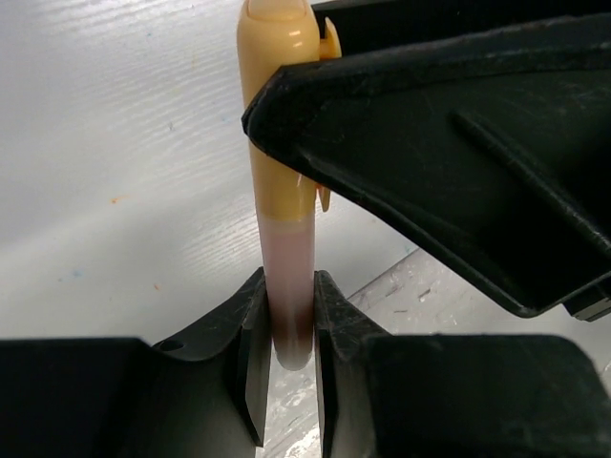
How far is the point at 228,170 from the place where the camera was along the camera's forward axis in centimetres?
25.9

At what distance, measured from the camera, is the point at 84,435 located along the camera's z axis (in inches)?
1.19

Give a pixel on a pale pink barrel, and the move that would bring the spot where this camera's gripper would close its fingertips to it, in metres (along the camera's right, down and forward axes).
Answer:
[289, 277], offset (0.001, -0.004, -0.042)

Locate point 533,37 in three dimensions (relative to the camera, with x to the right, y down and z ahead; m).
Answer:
(0.037, -0.033, 0.061)

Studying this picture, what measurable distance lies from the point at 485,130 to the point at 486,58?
0.013 m

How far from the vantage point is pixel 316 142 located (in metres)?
0.070

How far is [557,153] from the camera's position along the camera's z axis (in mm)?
73

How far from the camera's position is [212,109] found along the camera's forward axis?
24.5cm

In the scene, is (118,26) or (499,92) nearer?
(499,92)

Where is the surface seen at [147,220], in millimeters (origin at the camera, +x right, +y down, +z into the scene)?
(-103, -9, 237)

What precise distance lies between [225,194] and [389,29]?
0.192 m

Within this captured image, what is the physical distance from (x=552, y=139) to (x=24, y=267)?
0.821 feet

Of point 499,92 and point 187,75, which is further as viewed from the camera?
point 187,75

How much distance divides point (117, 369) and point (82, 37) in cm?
23.1

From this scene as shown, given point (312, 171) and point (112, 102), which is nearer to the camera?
point (312, 171)

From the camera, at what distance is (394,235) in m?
0.359

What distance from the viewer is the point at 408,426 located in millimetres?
30

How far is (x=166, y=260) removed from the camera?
0.249 metres
